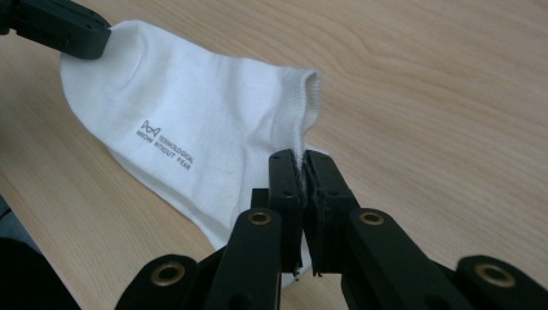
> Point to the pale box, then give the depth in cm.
This image doesn't seem to have a pale box in it.
> Which is the closer of the two, pixel column 74, row 224 or pixel column 374, row 280?
Pixel column 374, row 280
> how about the sock located at column 213, row 123, is it farther than 20 centimetres from the camera
Yes or no?
No
> Pixel column 525, row 262 vs pixel column 284, row 61, which is nearer the lens?
Pixel column 525, row 262
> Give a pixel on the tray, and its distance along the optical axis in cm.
I can't tell, because I don't see any tray.
